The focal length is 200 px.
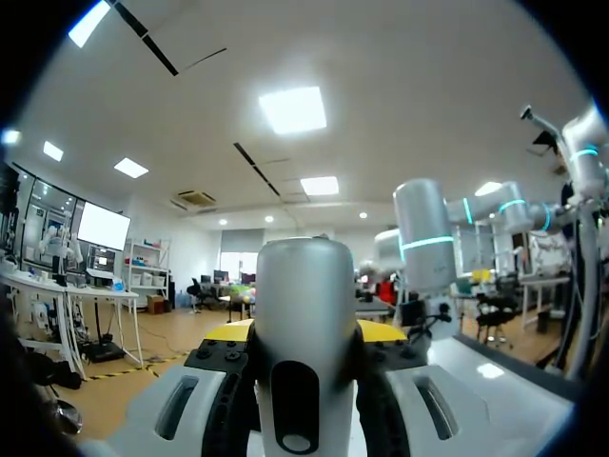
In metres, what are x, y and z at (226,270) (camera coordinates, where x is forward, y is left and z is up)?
(5.828, 2.552, -1.100)

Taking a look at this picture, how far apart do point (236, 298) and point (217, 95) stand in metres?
2.188

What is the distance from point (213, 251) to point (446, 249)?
258.75 inches

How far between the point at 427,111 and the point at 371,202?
260.4 centimetres

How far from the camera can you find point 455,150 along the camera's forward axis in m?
2.172

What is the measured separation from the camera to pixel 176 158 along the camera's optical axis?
2.408m

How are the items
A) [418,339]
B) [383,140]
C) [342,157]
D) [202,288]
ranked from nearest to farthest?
[418,339]
[383,140]
[342,157]
[202,288]

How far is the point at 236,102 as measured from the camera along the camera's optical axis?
5.358 feet

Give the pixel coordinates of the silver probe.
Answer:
[304, 353]

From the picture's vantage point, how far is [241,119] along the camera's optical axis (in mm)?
1896

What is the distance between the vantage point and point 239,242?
597.6 centimetres

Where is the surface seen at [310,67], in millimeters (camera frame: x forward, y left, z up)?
(1292, -12, 1453)

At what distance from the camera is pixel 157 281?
3582mm

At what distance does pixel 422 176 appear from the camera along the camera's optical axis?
3.021m

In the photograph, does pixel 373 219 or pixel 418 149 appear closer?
pixel 418 149

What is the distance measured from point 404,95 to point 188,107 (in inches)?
88.52

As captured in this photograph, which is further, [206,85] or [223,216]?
[223,216]

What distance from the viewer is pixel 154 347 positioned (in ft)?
5.321
